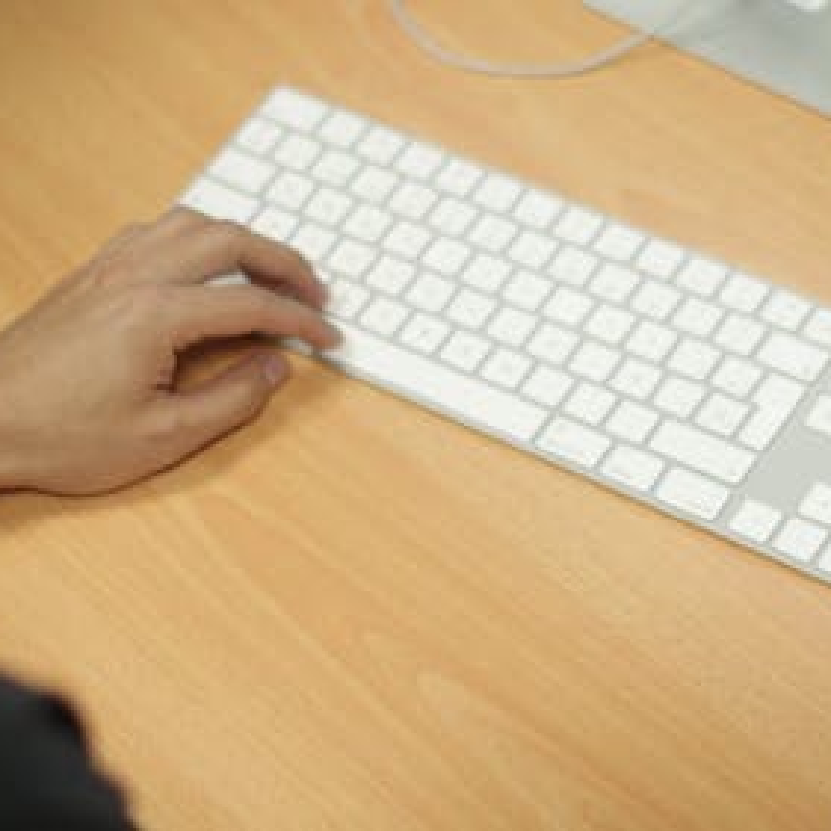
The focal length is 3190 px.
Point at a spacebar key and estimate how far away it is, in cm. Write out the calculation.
Position in the image: (436, 385)
Edges: (332, 323), (539, 427)
Apparent size = sqrt((539 - 332)^2 + (427 - 323)^2) = 232 px
Actual size ≈ 9.2 cm
Depth = focal length * actual size / apparent size = 3190 * 9.2 / 232 = 126.5 cm
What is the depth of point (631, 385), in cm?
126.0
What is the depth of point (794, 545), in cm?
121.4
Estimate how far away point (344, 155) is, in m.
1.35
